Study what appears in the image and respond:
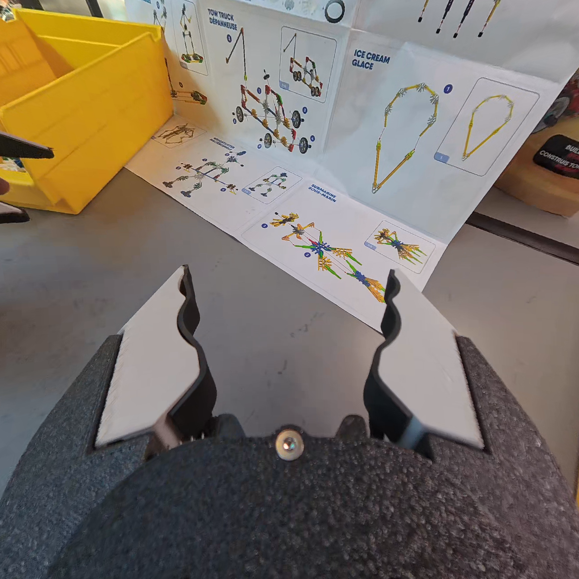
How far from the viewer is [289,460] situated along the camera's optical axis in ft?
0.167

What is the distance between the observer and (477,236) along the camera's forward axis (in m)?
0.285

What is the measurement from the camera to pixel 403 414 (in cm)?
6.2

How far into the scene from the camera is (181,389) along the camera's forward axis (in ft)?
0.219

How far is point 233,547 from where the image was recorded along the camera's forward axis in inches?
1.54

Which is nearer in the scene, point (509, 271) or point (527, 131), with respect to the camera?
point (527, 131)

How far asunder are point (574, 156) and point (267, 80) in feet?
1.184

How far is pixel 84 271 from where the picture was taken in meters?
0.228

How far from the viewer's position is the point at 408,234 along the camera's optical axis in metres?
0.281

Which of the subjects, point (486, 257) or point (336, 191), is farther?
point (336, 191)

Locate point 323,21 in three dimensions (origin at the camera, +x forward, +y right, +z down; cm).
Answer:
(23.6, 3.3, -26.1)

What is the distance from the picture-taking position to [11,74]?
1.104 feet

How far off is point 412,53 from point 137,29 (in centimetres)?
36.7

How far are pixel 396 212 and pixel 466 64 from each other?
132 millimetres

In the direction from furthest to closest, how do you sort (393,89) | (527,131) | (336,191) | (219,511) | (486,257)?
(336,191) → (486,257) → (393,89) → (527,131) → (219,511)

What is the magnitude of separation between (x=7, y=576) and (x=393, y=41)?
359mm

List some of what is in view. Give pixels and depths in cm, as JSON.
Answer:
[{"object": "tan box", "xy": [545, 175], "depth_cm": 29.4}, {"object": "yellow bin", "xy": [81, 103], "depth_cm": 24.0}, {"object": "table", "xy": [94, 282], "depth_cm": 22.3}]

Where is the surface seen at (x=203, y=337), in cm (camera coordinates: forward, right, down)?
(19.9, -7.1, 4.0)
